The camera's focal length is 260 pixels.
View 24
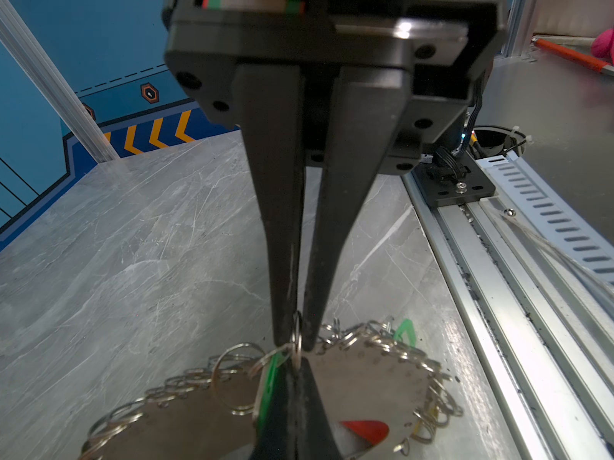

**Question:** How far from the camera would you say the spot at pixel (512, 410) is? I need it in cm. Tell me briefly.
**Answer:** The spot at pixel (512, 410) sits 17.0 cm from the camera.

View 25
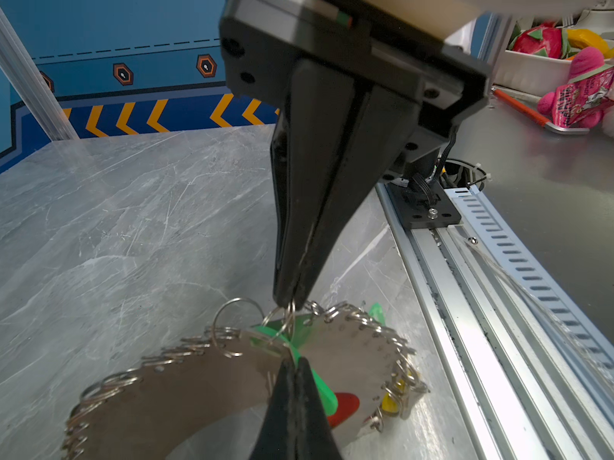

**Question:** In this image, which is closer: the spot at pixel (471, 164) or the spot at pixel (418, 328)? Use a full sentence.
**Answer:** In this photo, of the spot at pixel (471, 164) and the spot at pixel (418, 328), the one closer to the camera is the spot at pixel (418, 328).

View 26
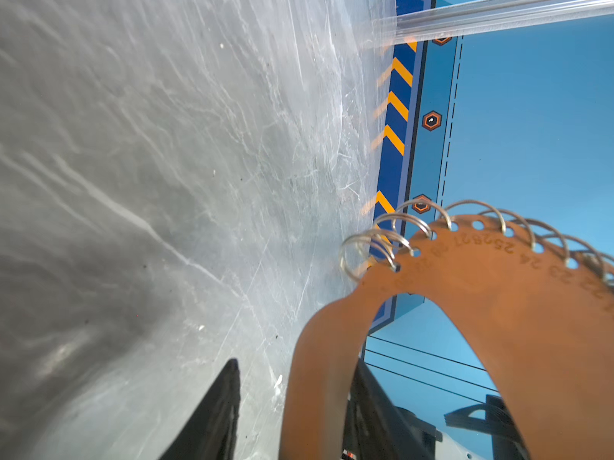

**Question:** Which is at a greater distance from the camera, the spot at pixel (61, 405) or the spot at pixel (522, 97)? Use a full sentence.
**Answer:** In this photo, of the spot at pixel (61, 405) and the spot at pixel (522, 97), the more distant one is the spot at pixel (522, 97).

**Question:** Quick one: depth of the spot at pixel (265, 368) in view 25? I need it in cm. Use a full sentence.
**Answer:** The depth of the spot at pixel (265, 368) in view 25 is 11.1 cm.

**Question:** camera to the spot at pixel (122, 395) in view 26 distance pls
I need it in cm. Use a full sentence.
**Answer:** In camera coordinates, the spot at pixel (122, 395) in view 26 has a depth of 9.0 cm.

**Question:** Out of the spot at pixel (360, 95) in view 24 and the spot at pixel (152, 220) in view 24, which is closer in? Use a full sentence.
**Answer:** Of the spot at pixel (360, 95) in view 24 and the spot at pixel (152, 220) in view 24, the camera is closer to the spot at pixel (360, 95) in view 24.

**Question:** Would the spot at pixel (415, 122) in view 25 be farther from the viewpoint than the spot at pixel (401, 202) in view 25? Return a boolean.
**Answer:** False

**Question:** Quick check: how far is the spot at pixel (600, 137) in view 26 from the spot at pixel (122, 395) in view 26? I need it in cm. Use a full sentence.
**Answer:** The estimated distance from the spot at pixel (122, 395) in view 26 to the spot at pixel (600, 137) in view 26 is 84.9 cm.

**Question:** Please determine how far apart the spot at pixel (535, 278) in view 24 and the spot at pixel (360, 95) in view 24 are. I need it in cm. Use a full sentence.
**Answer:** Taking depth into account, the spot at pixel (535, 278) in view 24 and the spot at pixel (360, 95) in view 24 are 24.2 cm apart.

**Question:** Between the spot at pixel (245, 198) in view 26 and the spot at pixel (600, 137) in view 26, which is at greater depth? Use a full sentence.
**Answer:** Between the spot at pixel (245, 198) in view 26 and the spot at pixel (600, 137) in view 26, the one lying at greater depth is the spot at pixel (600, 137) in view 26.

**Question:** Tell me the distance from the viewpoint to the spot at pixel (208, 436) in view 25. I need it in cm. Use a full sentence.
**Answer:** The spot at pixel (208, 436) in view 25 lies at roughly 18.2 cm from the camera.

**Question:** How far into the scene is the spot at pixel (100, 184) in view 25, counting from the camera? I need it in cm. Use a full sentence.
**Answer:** The distance between the lens and the spot at pixel (100, 184) in view 25 is 42.9 cm.

